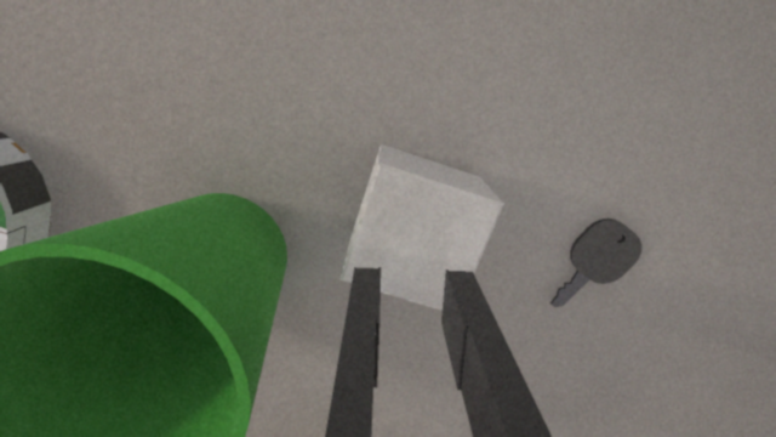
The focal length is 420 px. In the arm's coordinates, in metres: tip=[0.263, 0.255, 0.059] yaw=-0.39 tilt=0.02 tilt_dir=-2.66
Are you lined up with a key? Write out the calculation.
Key: pixel (600, 256)
Where the gripper would land: (409, 267)
Error right in the image: about 0.086 m
Error up in the image: about -0.010 m, after correcting for the viewing angle (in raw pixels, the point is above the landing spot)
Image right, in the arm's axes = (cos(yaw), sin(yaw)) = (cos(-0.39), sin(-0.39)) = (0.925, -0.380)
Image up, in the arm's axes = (-sin(yaw), cos(yaw)) = (0.380, 0.925)
Move = error right * image right + error up * image up = 0.086 * (0.925, -0.380) + (-0.010) * (0.380, 0.925) = (0.076, -0.042) m
Target = tip + move = (0.263, 0.255) + (0.076, -0.042) = (0.339, 0.213) m
Length of the move = sqrt(0.076^2 + (-0.042)^2) = 0.087 m
Lined up (within 0.02 m)? 0.087 >= 0.02, so no
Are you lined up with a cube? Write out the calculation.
Cube: pixel (420, 225)
Where the gripper would land: (409, 267)
Error right in the image: about 0.002 m
Error up in the image: about 0.015 m
Image right, in the arm's axes = (cos(yaw), sin(yaw)) = (cos(-0.39), sin(-0.39)) = (0.925, -0.380)
Image up, in the arm's axes = (-sin(yaw), cos(yaw)) = (0.380, 0.925)
Move = error right * image right + error up * image up = 0.002 * (0.925, -0.380) + 0.015 * (0.380, 0.925) = (0.008, 0.013) m
Target = tip + move = (0.263, 0.255) + (0.008, 0.013) = (0.271, 0.268) m
Length of the move = sqrt(0.008^2 + 0.013^2) = 0.015 m
Lined up (within 0.02 m)? 0.015 < 0.02, so yes
